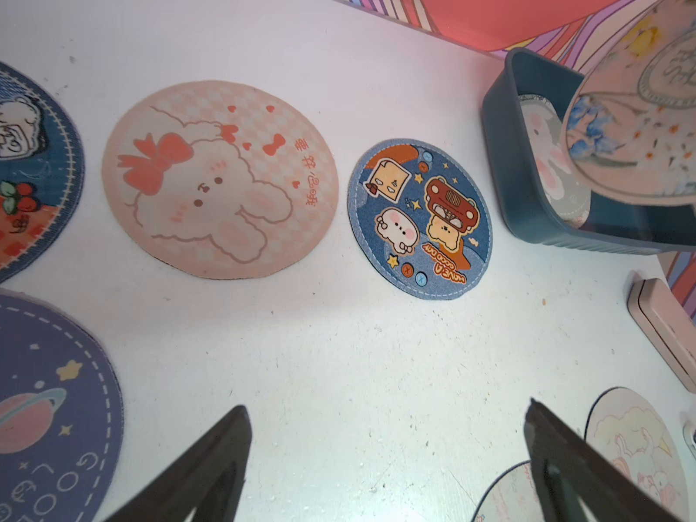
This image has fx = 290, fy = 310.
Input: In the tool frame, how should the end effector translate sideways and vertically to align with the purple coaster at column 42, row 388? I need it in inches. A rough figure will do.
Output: In the gripper's frame, pointing the fingers straight at the purple coaster at column 42, row 388 calls for a shift of 8 inches left and 2 inches down.
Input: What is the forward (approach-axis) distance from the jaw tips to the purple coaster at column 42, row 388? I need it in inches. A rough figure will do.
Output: The purple coaster at column 42, row 388 lies ahead of the gripper tips, along the gripper axis, by 2 inches.
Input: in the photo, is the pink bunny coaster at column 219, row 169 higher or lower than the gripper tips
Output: In the photo, the pink bunny coaster at column 219, row 169 appears higher than the gripper tips.
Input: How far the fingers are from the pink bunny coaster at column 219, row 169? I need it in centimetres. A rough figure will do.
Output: The straight-line distance between the gripper tips and the pink bunny coaster at column 219, row 169 is 24 centimetres.
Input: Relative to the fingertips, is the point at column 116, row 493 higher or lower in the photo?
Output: The point at column 116, row 493 is lower in the photo.
